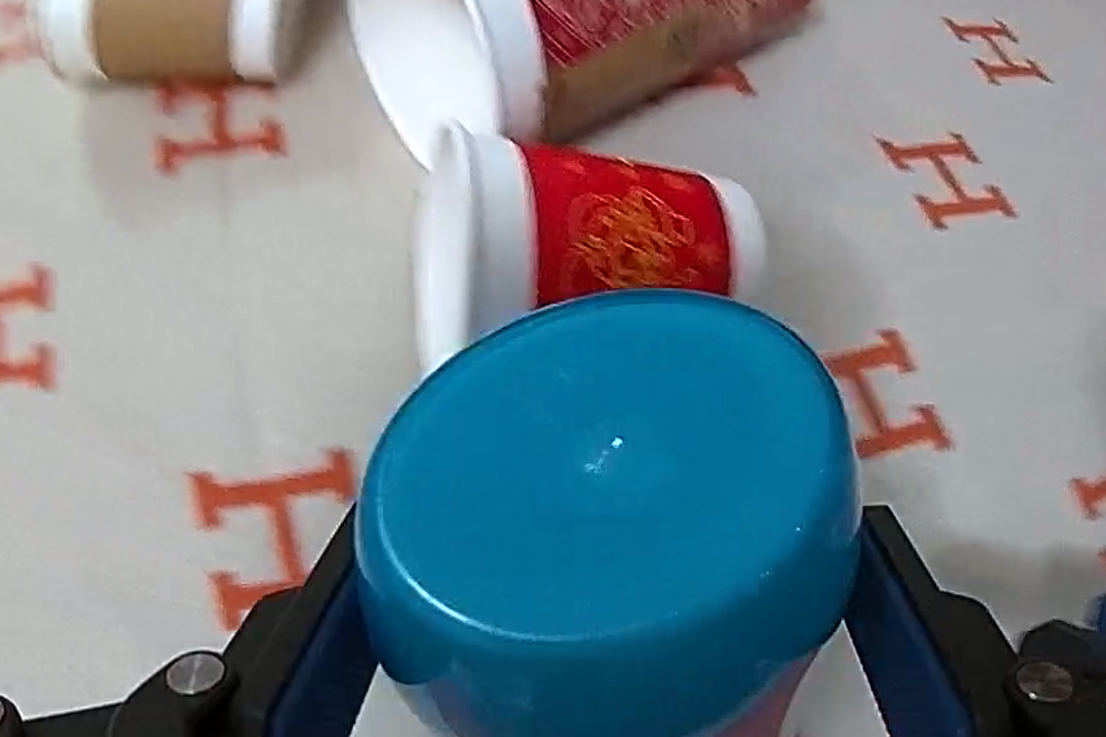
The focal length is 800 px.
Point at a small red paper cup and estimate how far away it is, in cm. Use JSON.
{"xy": [518, 230], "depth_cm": 17.1}
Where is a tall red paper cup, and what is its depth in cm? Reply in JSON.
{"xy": [539, 13], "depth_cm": 20.0}
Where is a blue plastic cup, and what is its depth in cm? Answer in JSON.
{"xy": [612, 511], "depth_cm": 8.8}
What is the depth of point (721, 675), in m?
0.08
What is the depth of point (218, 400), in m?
0.21
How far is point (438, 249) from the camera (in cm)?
21.5
